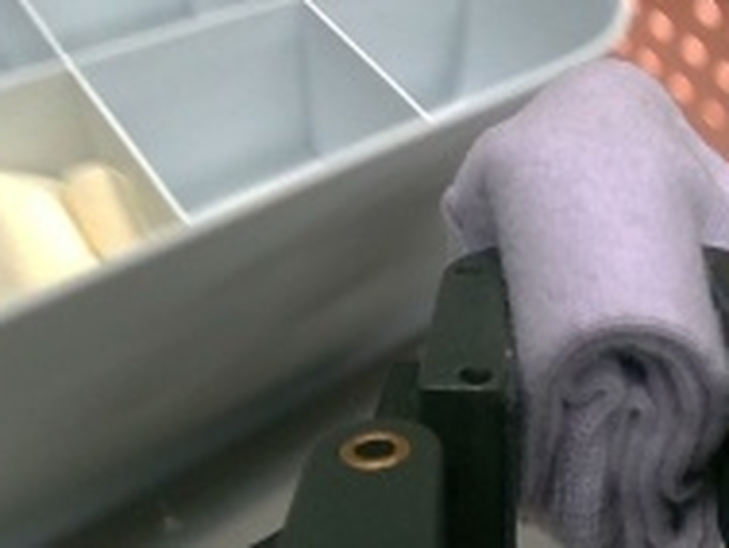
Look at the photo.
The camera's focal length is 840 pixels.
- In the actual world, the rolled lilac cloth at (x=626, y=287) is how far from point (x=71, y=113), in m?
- ~0.168 meters
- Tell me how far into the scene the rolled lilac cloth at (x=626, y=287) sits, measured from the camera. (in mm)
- ~82 millimeters
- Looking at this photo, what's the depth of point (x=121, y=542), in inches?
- ~7.7 inches
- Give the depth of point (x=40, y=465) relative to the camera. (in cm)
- ~17.8 centimeters
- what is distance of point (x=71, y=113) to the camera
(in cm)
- ~21.5 centimeters
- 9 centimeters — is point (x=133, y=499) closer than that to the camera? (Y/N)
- N
